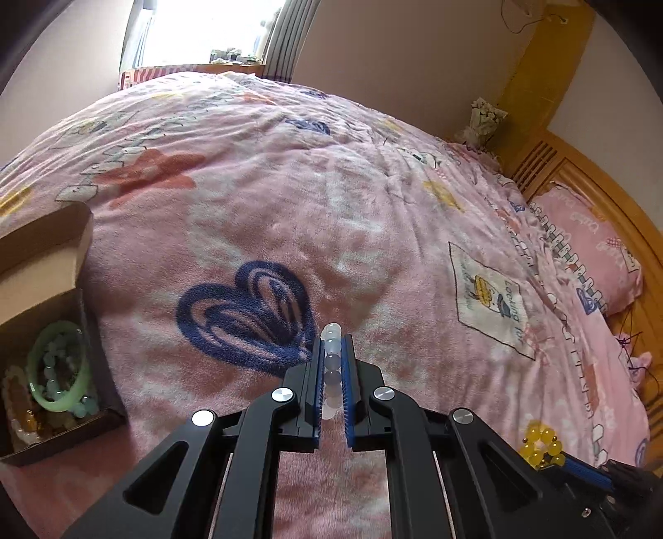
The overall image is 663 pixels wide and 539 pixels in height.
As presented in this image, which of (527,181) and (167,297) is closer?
(167,297)

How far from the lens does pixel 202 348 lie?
0.169 m

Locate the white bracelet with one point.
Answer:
(332, 361)

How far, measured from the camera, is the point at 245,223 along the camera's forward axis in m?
0.256

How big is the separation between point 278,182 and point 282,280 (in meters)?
0.177

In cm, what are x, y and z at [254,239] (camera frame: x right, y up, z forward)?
(-7.6, 4.6, 24.9)

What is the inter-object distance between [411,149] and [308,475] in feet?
2.962

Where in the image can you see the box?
(38, 266)

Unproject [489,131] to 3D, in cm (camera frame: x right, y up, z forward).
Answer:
(109.6, 106.0, 125.6)

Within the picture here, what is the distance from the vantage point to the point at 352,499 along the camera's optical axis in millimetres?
137

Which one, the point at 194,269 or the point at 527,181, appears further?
the point at 527,181

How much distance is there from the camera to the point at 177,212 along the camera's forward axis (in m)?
0.233

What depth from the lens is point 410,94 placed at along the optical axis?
1.350 meters

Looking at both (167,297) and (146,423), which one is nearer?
(146,423)

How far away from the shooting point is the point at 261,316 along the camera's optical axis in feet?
0.668

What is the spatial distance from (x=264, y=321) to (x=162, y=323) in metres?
0.085

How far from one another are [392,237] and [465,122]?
1839mm

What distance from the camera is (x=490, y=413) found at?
0.694ft

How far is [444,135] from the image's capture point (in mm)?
1532
